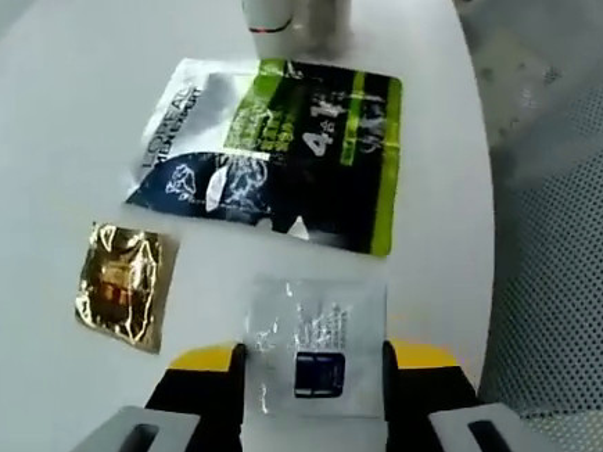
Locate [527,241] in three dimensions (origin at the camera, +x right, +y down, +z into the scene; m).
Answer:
(0.139, 0.011, 0.142)

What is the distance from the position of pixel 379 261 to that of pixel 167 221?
0.113 meters

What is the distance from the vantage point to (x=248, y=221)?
0.144 metres

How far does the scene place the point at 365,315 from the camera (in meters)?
0.129

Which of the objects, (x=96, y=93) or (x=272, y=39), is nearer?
(x=272, y=39)

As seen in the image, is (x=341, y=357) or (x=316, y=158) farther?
(x=316, y=158)

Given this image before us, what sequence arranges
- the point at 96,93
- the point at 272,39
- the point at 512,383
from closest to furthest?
the point at 512,383 → the point at 272,39 → the point at 96,93

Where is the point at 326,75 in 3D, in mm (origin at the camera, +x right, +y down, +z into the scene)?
(16, -96, 171)

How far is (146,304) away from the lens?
0.443 ft

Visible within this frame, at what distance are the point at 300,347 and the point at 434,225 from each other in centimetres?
9.0

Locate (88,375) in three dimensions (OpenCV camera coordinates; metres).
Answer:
(-0.126, 0.089, 0.122)

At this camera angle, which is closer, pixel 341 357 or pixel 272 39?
pixel 341 357

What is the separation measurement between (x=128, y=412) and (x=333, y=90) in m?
0.185

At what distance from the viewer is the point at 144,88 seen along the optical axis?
0.182 m

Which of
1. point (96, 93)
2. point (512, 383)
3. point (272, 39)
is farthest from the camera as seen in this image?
point (96, 93)

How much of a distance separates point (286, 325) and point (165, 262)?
0.070 meters

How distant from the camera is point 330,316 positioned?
0.427ft

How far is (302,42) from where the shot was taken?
0.166m

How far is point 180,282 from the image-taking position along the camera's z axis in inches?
5.45

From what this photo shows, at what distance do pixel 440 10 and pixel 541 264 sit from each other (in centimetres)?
24.5

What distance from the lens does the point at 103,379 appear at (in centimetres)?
12.2

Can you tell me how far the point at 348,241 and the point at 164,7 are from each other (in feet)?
1.013

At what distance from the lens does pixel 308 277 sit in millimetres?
136
